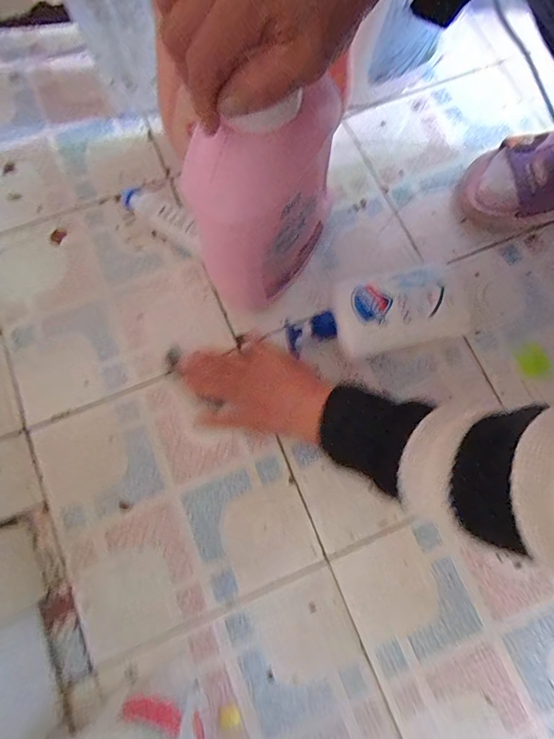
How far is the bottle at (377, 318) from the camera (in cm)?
42.2
